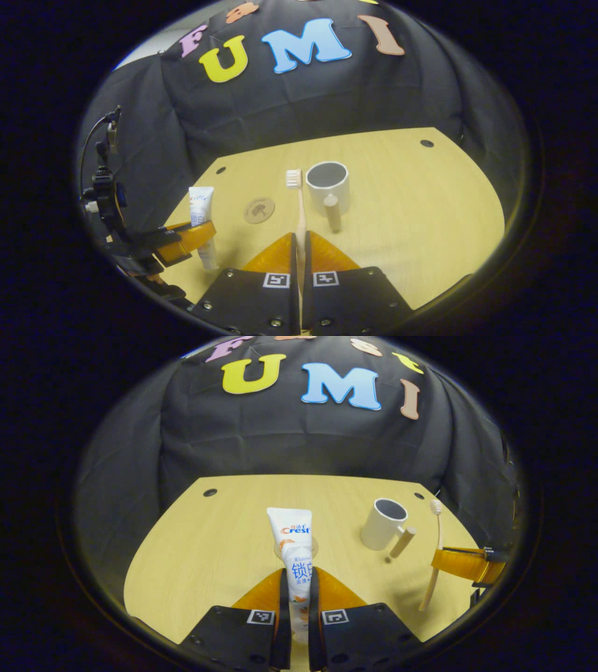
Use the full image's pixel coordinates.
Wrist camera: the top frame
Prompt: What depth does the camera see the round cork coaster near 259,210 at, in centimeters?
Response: About 34.5 cm

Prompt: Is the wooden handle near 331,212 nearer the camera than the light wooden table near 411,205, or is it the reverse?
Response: The wooden handle

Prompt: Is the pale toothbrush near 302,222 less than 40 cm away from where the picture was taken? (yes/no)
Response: Yes

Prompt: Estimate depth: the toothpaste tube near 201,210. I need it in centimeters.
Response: About 18.2 cm

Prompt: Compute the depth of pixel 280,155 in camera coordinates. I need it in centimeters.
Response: About 58.3 cm

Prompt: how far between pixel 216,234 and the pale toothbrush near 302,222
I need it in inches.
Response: About 11.5 in

